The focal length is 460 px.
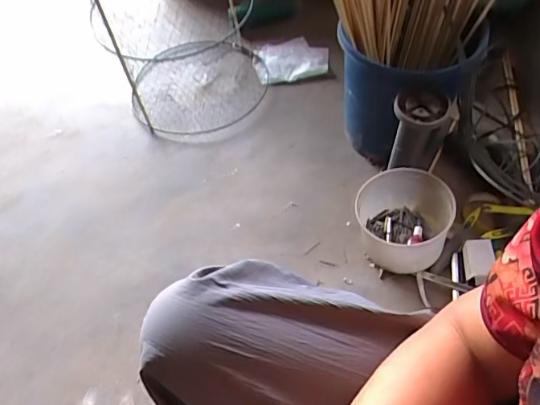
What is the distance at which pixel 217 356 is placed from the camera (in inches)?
14.48

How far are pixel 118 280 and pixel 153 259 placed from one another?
72 mm

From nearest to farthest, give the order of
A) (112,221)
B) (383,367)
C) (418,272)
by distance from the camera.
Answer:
(383,367) → (418,272) → (112,221)

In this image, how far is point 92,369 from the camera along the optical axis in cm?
78.0

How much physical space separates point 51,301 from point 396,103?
71.3cm

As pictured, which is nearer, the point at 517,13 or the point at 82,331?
the point at 82,331

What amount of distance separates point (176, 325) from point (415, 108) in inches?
22.01

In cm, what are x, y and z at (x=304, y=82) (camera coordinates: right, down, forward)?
(8.8, -30.8, 118.9)

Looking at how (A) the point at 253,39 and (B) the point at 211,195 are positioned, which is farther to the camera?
(A) the point at 253,39

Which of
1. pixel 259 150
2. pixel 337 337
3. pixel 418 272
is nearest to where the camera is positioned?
pixel 337 337

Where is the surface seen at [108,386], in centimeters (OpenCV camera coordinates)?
(-26.5, 30.3, 76.2)

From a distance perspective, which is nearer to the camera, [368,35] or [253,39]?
[368,35]

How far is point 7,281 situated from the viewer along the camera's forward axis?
88.0 cm

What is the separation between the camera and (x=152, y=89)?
3.453 ft

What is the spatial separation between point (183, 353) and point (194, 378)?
2.6 cm

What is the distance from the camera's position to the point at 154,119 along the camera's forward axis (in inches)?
41.16

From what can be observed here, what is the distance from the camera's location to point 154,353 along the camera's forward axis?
37.6 centimetres

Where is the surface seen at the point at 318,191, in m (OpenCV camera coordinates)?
(0.099, -0.022, 0.942)

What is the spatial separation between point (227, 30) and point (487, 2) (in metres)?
0.566

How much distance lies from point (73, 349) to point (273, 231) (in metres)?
0.410

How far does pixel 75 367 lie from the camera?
783mm

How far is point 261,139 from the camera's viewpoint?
1.038 metres

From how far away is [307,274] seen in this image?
0.849 m
